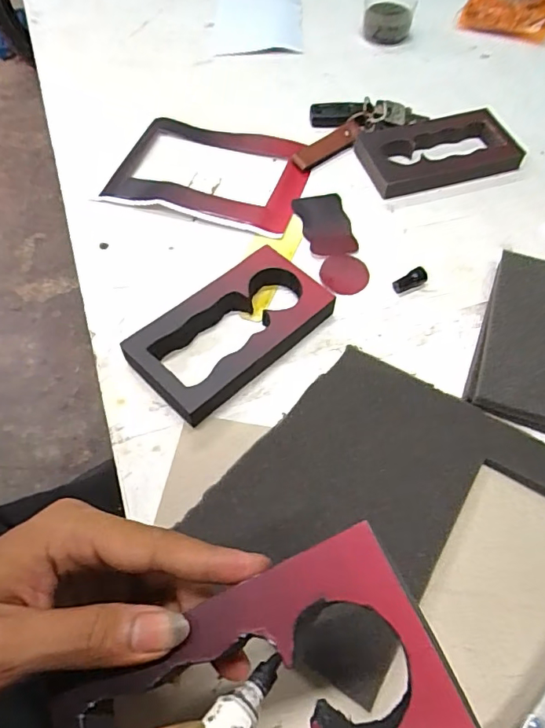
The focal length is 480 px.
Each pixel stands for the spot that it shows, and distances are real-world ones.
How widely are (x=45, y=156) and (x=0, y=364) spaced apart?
2.650 ft

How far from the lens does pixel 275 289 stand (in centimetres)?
40.6

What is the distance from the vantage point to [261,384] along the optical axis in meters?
0.36

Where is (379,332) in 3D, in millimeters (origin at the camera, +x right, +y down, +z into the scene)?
(85, -25, 384)

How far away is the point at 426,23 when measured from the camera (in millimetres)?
622

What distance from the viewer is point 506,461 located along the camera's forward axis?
316 millimetres

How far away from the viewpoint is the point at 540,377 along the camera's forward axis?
13.10 inches

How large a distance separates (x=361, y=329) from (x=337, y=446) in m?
0.11

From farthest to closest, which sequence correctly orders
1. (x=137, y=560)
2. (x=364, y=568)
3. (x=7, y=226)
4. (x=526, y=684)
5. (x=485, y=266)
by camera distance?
(x=7, y=226)
(x=485, y=266)
(x=526, y=684)
(x=137, y=560)
(x=364, y=568)

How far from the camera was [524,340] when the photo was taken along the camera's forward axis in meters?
0.35

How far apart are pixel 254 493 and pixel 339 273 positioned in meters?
0.20

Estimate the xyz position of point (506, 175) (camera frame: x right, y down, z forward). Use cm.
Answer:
(23.0, -18.5, 47.4)

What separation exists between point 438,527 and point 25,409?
1.11m

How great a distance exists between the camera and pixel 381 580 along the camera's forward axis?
0.17 meters

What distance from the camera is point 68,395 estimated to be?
1179mm

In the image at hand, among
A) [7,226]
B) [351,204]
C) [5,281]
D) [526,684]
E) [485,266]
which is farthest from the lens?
[7,226]

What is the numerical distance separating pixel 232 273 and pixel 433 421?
7.50 inches

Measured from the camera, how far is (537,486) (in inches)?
12.17

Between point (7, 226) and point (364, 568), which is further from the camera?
point (7, 226)

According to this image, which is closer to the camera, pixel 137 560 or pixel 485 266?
pixel 137 560

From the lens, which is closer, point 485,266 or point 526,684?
point 526,684

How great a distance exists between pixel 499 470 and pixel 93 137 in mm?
525

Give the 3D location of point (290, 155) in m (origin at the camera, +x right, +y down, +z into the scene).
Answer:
(0.018, -0.217, 0.501)
